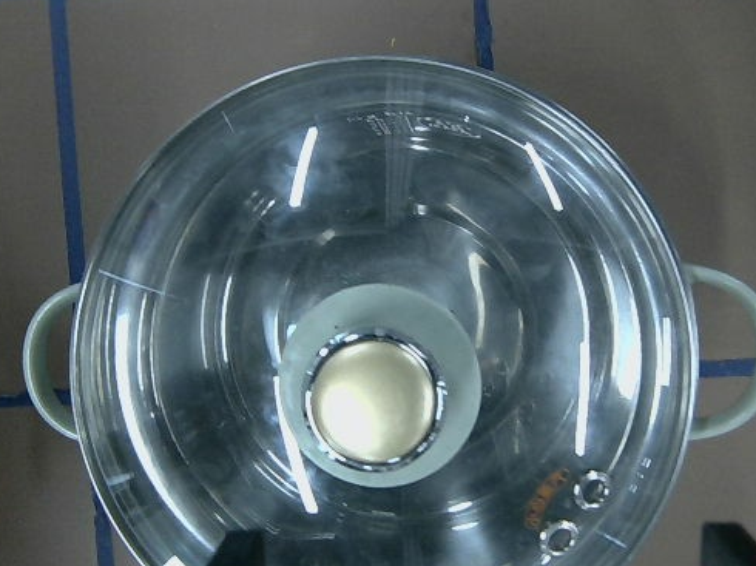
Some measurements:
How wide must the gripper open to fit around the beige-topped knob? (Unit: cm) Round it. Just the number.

4

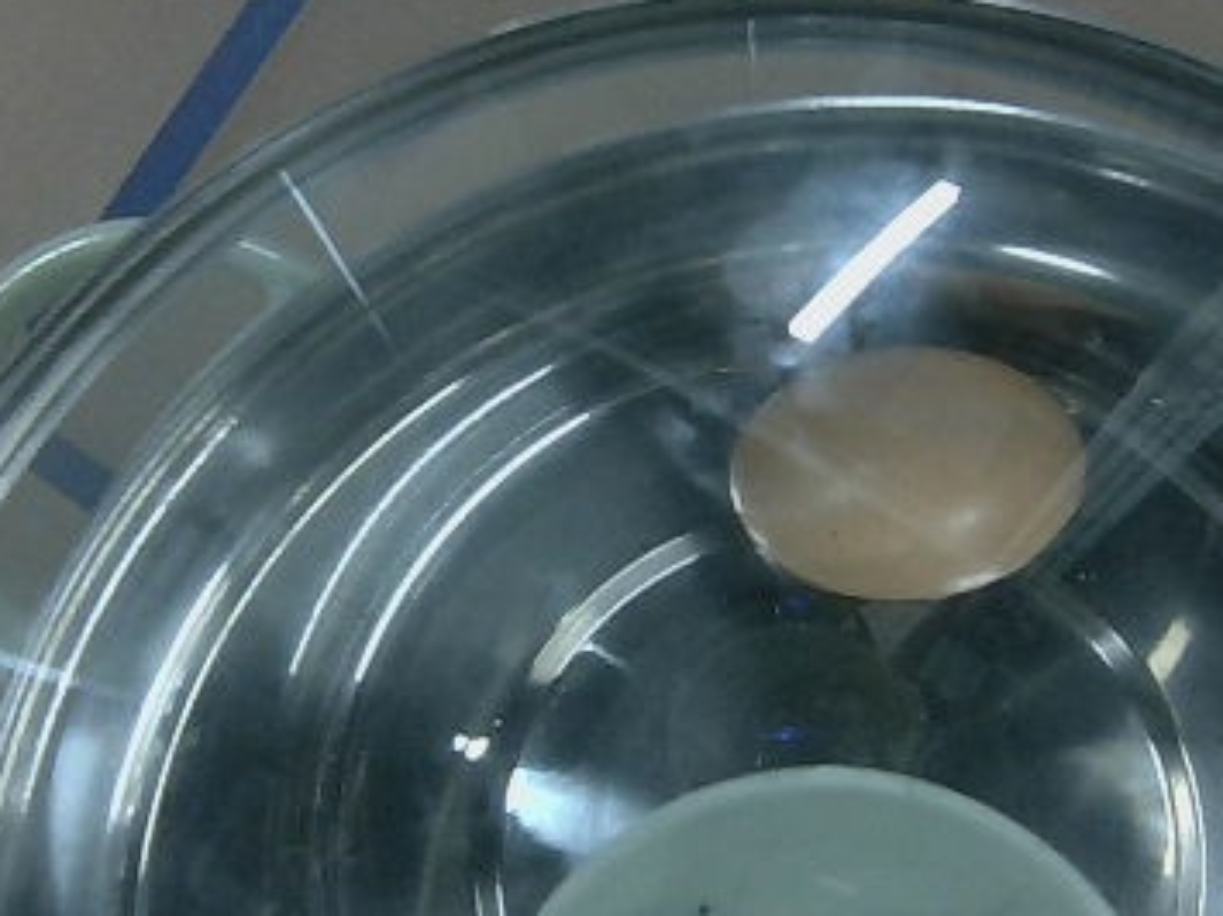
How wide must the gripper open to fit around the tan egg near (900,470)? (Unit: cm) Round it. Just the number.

6

